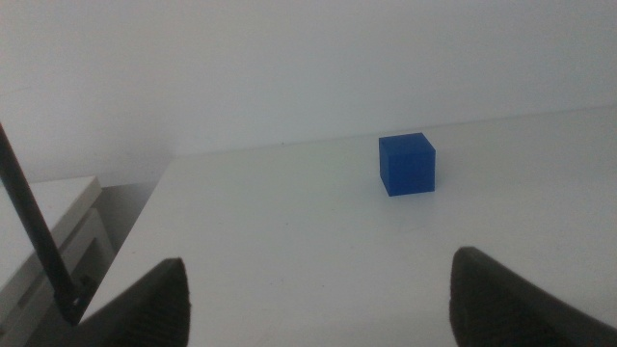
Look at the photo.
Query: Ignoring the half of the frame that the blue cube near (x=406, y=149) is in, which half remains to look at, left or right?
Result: left
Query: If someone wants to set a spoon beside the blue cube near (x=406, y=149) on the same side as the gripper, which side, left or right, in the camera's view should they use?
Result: left
